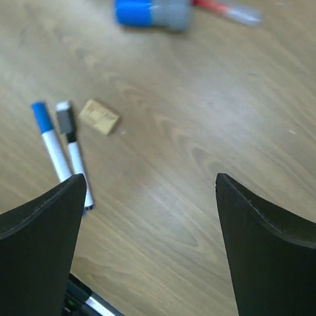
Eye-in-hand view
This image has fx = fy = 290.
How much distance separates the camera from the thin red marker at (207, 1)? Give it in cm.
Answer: 26.5
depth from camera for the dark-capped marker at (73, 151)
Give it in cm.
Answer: 28.4
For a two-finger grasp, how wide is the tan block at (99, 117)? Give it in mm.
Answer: 34
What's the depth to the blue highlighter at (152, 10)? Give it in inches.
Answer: 9.6
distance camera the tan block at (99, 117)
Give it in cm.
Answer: 27.5
